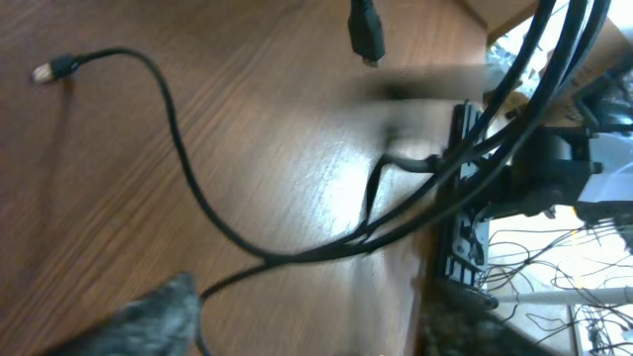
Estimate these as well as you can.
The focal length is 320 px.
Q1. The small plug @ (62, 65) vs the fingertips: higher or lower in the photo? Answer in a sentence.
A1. In the photo, the small plug @ (62, 65) appears higher than the fingertips.

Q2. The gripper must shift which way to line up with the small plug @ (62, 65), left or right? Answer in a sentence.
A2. The small plug @ (62, 65) lies to the gripper's left.

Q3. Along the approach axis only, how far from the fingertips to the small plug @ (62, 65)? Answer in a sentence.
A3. The gripper's remaining advance to be level with the small plug @ (62, 65) is 21.9cm.

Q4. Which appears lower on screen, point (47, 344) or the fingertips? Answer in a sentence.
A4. Point (47, 344) is lower in the picture.

